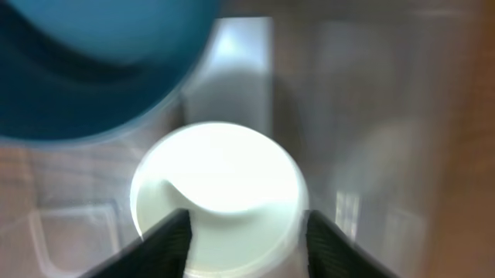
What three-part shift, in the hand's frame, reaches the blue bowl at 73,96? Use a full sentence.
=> From the current fingertip position, the blue bowl at 73,96 is reached by moving 4.5 inches to the left, 1.1 inches up and 3.4 inches forward.
